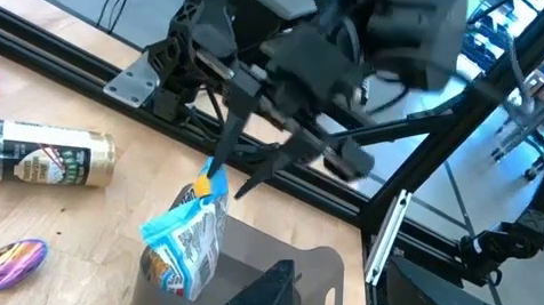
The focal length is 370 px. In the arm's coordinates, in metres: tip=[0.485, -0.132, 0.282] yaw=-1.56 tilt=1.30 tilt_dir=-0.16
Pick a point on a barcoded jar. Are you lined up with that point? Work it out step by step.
Barcoded jar: pixel (31, 152)
Where the gripper would land, going straight down: below the image
Gap right in the image: about -0.183 m
Gap up in the image: about 0.230 m
Image right, in the arm's axes = (cos(yaw), sin(yaw)) = (cos(-1.56), sin(-1.56)) = (0.011, -1.000)
Image up, in the arm's axes = (-sin(yaw), cos(yaw)) = (1.000, 0.011)
Move = gap right * image right + gap up * image up = -0.183 * (0.011, -1.000) + 0.230 * (1.000, 0.011) = (0.228, 0.186) m
New position = tip + move = (0.485, -0.132) + (0.228, 0.186) = (0.713, 0.054) m
Distance to move = sqrt(0.228^2 + 0.186^2) = 0.294 m
Lined up (within 0.02 m)? 0.294 >= 0.02, so no
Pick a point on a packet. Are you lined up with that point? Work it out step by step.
Packet: pixel (183, 234)
Where the gripper would land, going straight down: below the image
Gap right in the image: about -0.032 m
Gap up in the image: about 0.135 m
Image right, in the arm's axes = (cos(yaw), sin(yaw)) = (cos(-1.56), sin(-1.56)) = (0.011, -1.000)
Image up, in the arm's axes = (-sin(yaw), cos(yaw)) = (1.000, 0.011)
Move = gap right * image right + gap up * image up = -0.032 * (0.011, -1.000) + 0.135 * (1.000, 0.011) = (0.135, 0.033) m
New position = tip + move = (0.485, -0.132) + (0.135, 0.033) = (0.620, -0.099) m
Distance to move = sqrt(0.135^2 + 0.033^2) = 0.139 m
Lined up (within 0.02 m)? 0.139 >= 0.02, so no
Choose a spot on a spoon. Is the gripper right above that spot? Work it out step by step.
Spoon: pixel (13, 261)
Where the gripper would land, going straight down: below the image
Gap right in the image: about -0.144 m
Gap up in the image: about 0.138 m
Image right, in the arm's axes = (cos(yaw), sin(yaw)) = (cos(-1.56), sin(-1.56)) = (0.011, -1.000)
Image up, in the arm's axes = (-sin(yaw), cos(yaw)) = (1.000, 0.011)
Move = gap right * image right + gap up * image up = -0.144 * (0.011, -1.000) + 0.138 * (1.000, 0.011) = (0.136, 0.146) m
New position = tip + move = (0.485, -0.132) + (0.136, 0.146) = (0.621, 0.014) m
Distance to move = sqrt(0.136^2 + 0.146^2) = 0.200 m
Lined up (within 0.02 m)? 0.200 >= 0.02, so no
